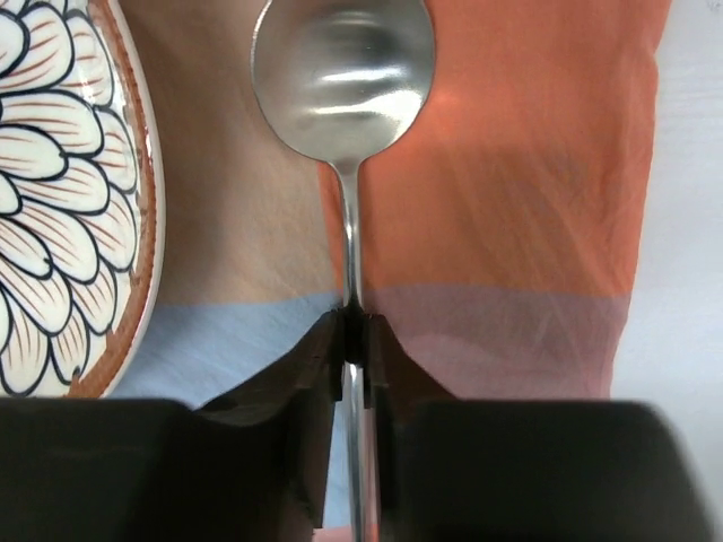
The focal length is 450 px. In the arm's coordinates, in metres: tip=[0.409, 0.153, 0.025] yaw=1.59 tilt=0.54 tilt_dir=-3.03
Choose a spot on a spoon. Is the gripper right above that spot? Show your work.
Spoon: pixel (342, 79)
Spot straight below the gripper: (354, 324)
Offset right in the image ≈ -0.002 m
Offset up in the image ≈ 0.076 m
Image right, in the arm's axes = (cos(yaw), sin(yaw)) = (cos(1.59), sin(1.59)) = (-0.019, 1.000)
Image up, in the arm's axes = (-sin(yaw), cos(yaw)) = (-1.000, -0.019)
Move = offset right * image right + offset up * image up = -0.002 * (-0.019, 1.000) + 0.076 * (-1.000, -0.019) = (-0.076, -0.003) m
Goal = tip + move = (0.409, 0.153) + (-0.076, -0.003) = (0.333, 0.150) m
Length of the move = sqrt((-0.076)^2 + (-0.003)^2) = 0.076 m
Lined up (within 0.02 m)? 0.076 >= 0.02, so no
